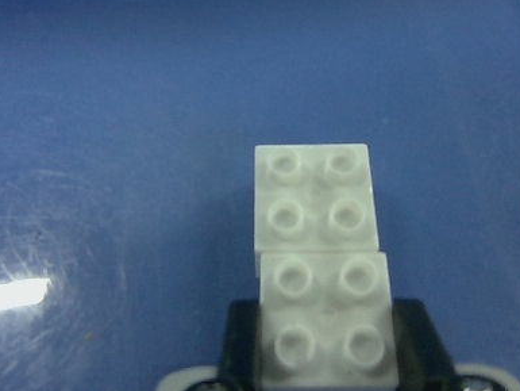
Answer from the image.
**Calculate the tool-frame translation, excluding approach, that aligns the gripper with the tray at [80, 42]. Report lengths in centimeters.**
Go 8.3 cm left and 7.5 cm up.

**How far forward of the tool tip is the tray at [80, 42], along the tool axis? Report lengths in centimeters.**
Close to 7.3 cm.

